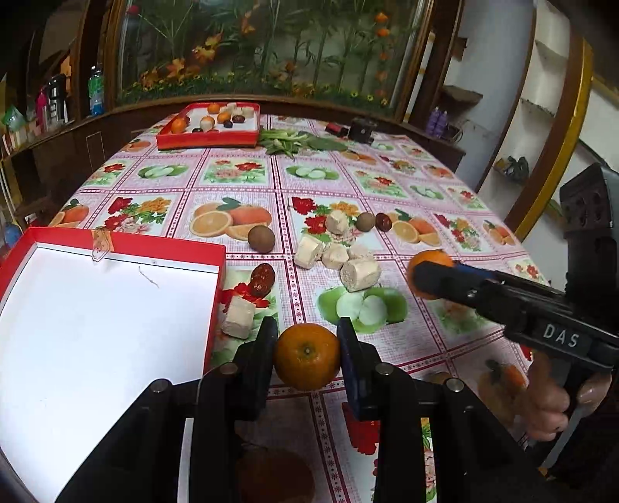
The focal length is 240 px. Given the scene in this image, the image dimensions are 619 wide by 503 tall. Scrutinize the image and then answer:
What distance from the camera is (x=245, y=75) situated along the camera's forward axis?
0.990m

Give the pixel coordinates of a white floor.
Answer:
(96, 309)

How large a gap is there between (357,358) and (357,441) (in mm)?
83

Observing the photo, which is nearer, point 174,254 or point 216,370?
point 216,370

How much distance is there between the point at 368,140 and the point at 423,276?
57.1 cm

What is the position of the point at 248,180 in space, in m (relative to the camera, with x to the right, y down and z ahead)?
(-0.082, -0.113, 0.313)

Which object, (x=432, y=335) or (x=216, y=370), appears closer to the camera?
(x=216, y=370)

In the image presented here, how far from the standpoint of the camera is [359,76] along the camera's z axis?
44.43 inches

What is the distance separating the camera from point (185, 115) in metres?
0.448

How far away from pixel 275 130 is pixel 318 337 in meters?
0.473

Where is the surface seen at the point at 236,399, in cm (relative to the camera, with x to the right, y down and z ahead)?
(-2.3, 4.6, 6.7)

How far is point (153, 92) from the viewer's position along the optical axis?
0.849 metres

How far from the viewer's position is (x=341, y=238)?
0.860ft

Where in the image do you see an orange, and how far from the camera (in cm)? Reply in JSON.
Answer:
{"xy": [308, 355], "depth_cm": 9.7}

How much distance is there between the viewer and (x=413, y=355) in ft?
0.562

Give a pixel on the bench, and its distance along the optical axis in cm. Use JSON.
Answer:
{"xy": [240, 170], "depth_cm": 33.4}

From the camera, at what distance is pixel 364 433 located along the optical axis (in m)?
0.121

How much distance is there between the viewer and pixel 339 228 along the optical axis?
0.829ft

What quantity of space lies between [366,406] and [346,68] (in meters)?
1.604

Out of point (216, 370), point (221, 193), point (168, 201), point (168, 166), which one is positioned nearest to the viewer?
point (216, 370)
